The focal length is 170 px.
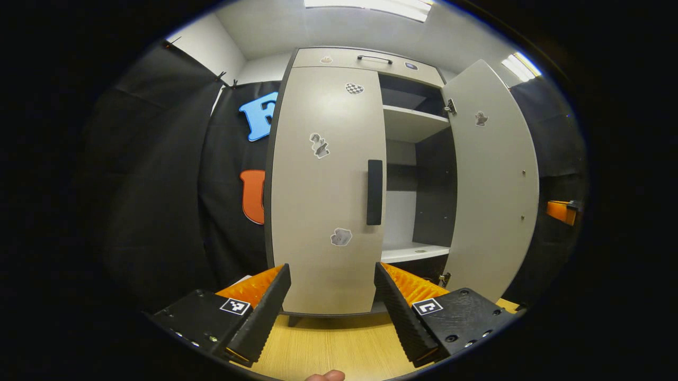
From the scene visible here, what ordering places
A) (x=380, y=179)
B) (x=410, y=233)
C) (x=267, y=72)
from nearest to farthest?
(x=380, y=179) → (x=410, y=233) → (x=267, y=72)

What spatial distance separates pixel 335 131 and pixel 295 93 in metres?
0.15

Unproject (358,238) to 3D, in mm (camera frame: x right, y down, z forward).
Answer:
(44, 108, 344)

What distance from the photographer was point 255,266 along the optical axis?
2.169 ft

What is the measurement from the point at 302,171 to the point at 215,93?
0.86 metres

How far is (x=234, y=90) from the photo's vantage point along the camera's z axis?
2.259 ft

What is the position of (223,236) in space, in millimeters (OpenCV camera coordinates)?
(-527, 225, 631)

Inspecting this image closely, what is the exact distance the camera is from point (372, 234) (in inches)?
13.58

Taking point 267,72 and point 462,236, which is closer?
point 462,236

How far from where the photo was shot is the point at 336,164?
33.4cm

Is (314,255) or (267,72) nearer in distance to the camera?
(314,255)

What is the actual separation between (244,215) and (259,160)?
28.7cm

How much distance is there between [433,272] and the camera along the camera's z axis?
17.19 inches

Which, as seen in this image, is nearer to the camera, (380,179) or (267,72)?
(380,179)

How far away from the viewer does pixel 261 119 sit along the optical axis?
71.3cm

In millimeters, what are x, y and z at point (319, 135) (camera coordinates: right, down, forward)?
(-38, -136, 329)

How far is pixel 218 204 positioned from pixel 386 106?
779 millimetres

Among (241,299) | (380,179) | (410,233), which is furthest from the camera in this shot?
(410,233)

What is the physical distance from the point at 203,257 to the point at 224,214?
0.868ft

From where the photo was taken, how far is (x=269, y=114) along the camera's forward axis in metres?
0.72

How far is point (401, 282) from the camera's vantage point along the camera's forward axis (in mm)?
103

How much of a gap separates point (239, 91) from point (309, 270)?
1077mm

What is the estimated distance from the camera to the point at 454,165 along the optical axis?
0.39 metres
